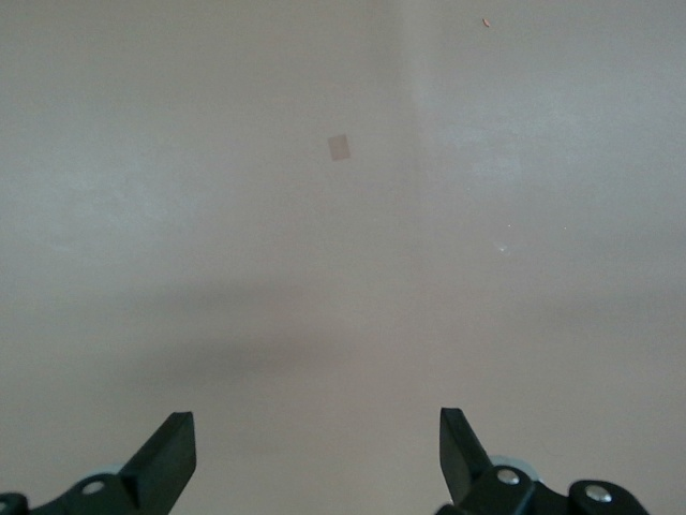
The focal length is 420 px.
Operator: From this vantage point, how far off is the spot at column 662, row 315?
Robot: I'd estimate 53.6 cm.
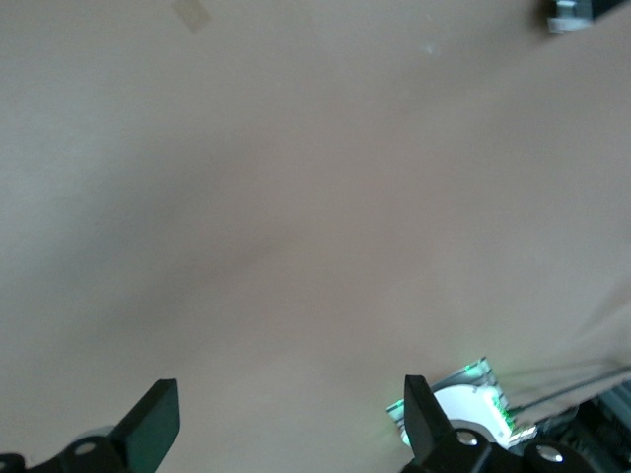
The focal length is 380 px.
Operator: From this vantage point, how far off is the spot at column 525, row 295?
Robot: I'd estimate 59.1 cm.
